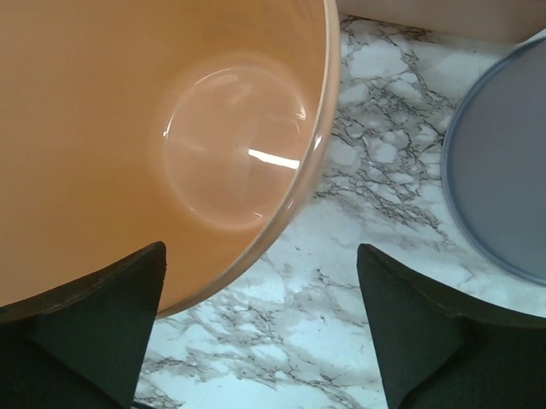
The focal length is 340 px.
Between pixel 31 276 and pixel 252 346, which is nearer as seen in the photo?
pixel 31 276

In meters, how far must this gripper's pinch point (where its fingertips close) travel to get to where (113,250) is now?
0.157

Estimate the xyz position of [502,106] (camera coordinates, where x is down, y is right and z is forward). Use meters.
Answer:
(-0.101, 0.226, 0.329)

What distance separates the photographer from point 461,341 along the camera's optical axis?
66 mm

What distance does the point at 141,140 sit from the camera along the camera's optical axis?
30.7 cm

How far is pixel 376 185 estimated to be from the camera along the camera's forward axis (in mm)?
357

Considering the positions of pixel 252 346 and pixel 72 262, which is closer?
pixel 72 262

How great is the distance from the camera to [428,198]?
347mm

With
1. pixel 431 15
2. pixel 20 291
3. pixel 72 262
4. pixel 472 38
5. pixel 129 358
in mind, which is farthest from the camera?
pixel 472 38

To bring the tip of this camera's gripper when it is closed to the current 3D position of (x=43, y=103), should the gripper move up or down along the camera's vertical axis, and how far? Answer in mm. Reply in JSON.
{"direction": "up", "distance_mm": 95}

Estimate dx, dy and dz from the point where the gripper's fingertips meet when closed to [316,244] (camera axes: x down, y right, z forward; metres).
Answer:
(0.021, 0.052, 0.223)

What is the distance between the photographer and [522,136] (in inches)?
12.87

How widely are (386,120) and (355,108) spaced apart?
0.036 m

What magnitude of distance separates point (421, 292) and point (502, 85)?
33.6cm

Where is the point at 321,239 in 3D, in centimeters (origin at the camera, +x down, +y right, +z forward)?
(3.5, 5.0, 37.1)

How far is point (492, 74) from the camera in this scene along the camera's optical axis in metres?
0.328

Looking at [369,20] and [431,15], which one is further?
[369,20]

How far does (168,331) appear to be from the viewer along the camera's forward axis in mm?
413

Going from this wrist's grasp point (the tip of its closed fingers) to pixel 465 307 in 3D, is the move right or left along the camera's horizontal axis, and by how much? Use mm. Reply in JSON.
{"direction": "right", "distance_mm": 51}

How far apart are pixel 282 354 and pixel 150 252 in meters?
0.302

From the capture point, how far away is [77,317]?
0.081 metres

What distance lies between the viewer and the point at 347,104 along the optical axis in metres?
0.361

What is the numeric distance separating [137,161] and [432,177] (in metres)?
0.291

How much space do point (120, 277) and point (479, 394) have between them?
0.320 ft

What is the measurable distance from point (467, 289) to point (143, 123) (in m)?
0.360

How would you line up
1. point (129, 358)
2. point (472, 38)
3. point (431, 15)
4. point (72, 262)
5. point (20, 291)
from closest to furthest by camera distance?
point (129, 358) < point (20, 291) < point (72, 262) < point (431, 15) < point (472, 38)

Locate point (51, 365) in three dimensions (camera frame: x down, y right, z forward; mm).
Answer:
(34, -49, 72)
